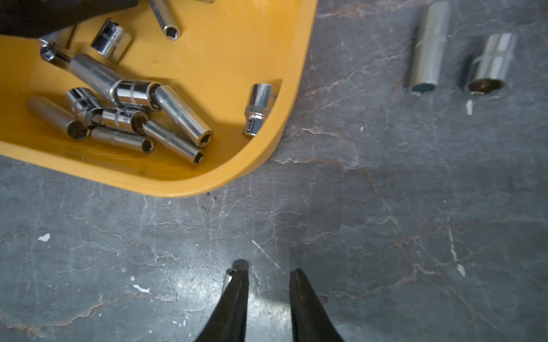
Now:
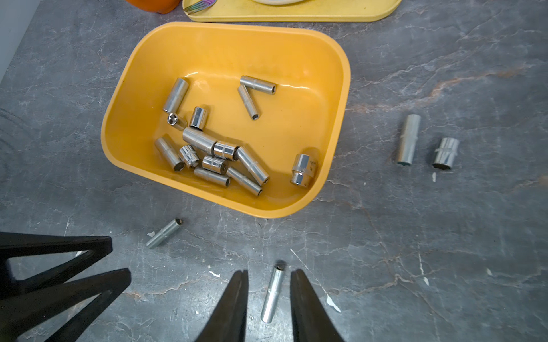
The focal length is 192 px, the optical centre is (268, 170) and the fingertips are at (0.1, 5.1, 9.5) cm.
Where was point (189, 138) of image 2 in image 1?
[81, 73]
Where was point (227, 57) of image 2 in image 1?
out of view
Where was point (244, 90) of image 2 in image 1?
out of view
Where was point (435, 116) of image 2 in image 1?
[468, 10]
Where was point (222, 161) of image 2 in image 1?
[134, 112]
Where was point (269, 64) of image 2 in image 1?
out of view
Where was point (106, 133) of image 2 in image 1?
out of view
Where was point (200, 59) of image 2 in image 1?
out of view
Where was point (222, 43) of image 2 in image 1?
out of view
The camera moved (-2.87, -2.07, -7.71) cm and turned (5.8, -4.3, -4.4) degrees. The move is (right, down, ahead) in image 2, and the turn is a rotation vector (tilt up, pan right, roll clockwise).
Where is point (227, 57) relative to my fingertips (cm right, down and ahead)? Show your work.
In image 1: out of view, so can't triangulate
Depth by eye ≈ 23.5 cm
Right of the camera ≈ -5.0 cm
Down from the camera ≈ -13.0 cm
Offset = (right, down, depth) - fingertips = (-5.0, -13.0, 23.5) - (0.1, 5.1, 9.5) = (-5.1, -18.1, 14.0) cm
Is that point where the fingertips would close? no
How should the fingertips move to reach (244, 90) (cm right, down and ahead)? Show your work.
In image 1: out of view, so can't triangulate
Depth by eye ≈ 24.2 cm
Right of the camera ≈ -3.0 cm
Down from the camera ≈ -9.4 cm
Offset = (right, down, depth) - fingertips = (-3.0, -9.4, 24.2) - (0.1, 5.1, 9.5) = (-3.1, -14.5, 14.7) cm
Is that point where the fingertips would close? no
